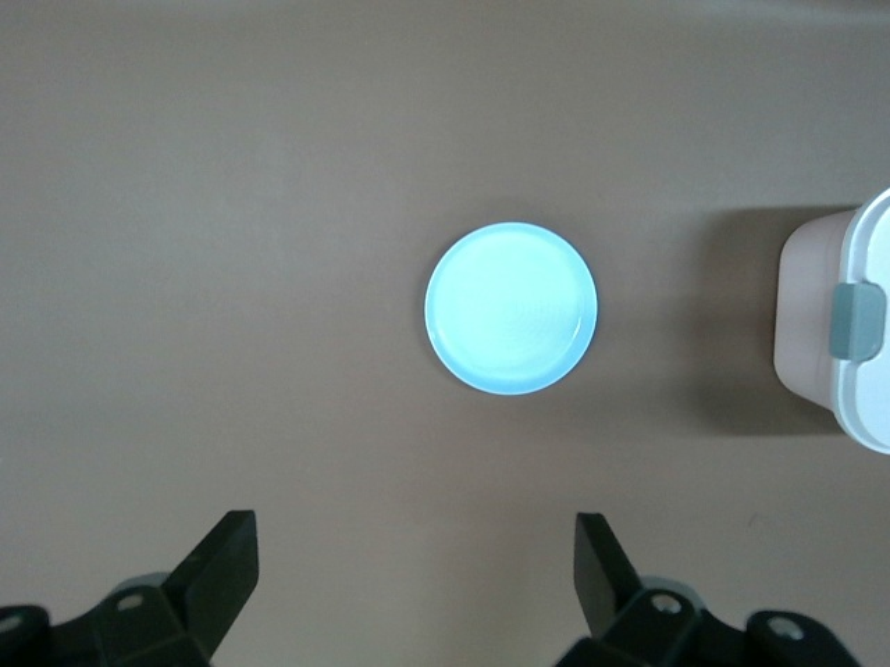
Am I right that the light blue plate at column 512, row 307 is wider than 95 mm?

Yes

